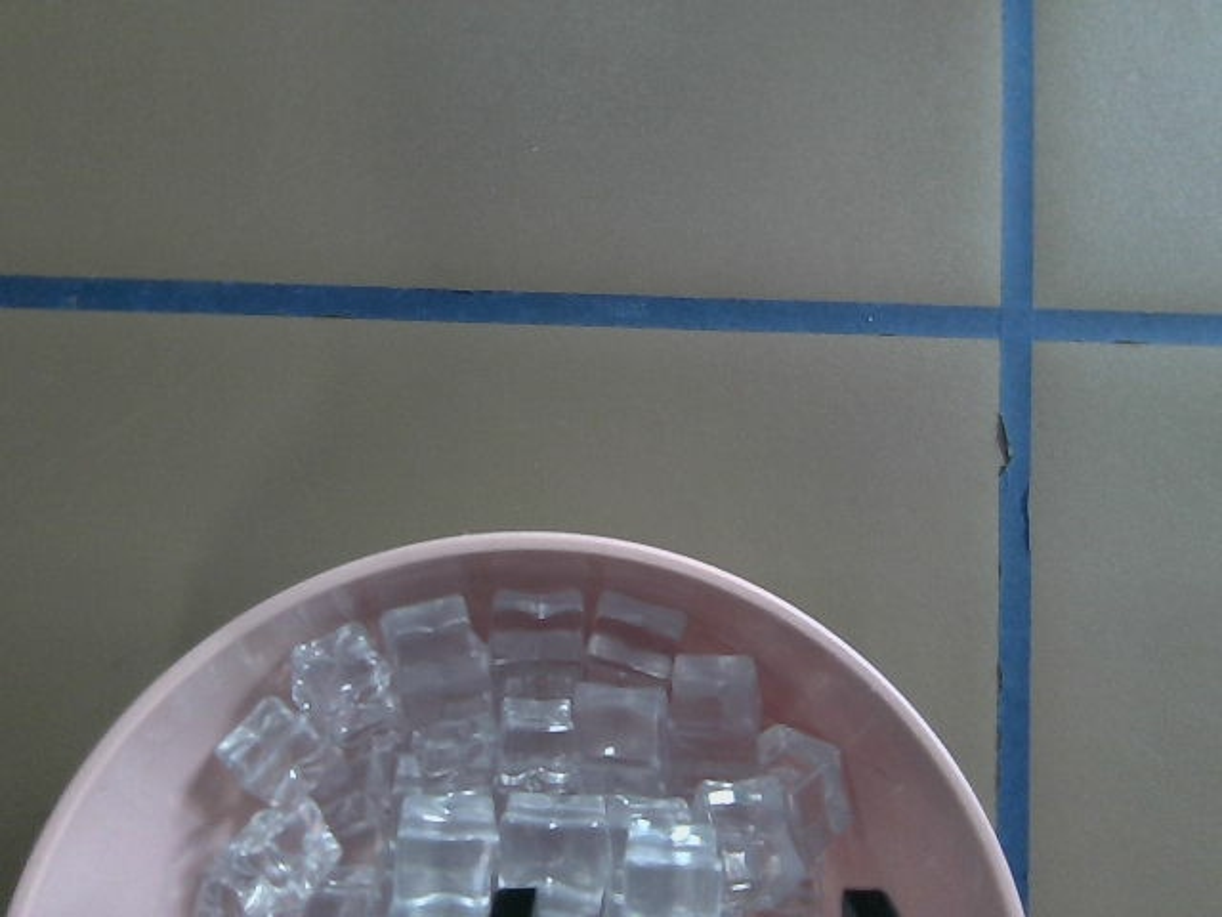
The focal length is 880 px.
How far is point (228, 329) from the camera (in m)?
0.268
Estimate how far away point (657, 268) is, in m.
0.274
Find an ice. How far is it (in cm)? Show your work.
Position in the image: (447, 831)
Opposite edges: (396, 854), (495, 854)
Size in pixels = 495 - 396 = 99 px
Physical size: about 2.3 cm
Distance = focal length * physical size / size in pixels = 880 * 2.3 / 99 = 20.4 cm
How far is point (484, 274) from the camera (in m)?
0.272
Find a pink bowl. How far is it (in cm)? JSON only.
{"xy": [149, 807], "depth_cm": 19.6}
